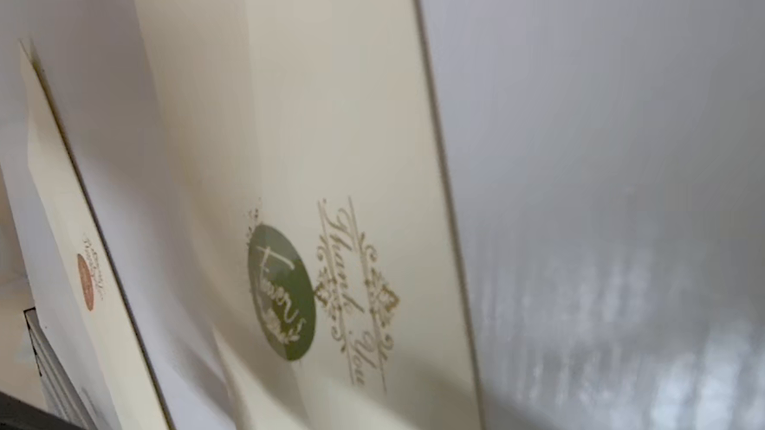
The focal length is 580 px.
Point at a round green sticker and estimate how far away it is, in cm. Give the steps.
Location: (282, 292)
Endpoints: (265, 224), (298, 357)
Span in pixels = √((298 − 265)² + (357 − 224)²) = 137 px
Actual span ≈ 3.1 cm
Distance from the camera = focal length × actual span ÷ span in pixels = 580 × 3.1 ÷ 137 = 13.1 cm
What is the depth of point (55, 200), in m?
0.344
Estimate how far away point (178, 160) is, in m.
0.168
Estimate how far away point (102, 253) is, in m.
0.274
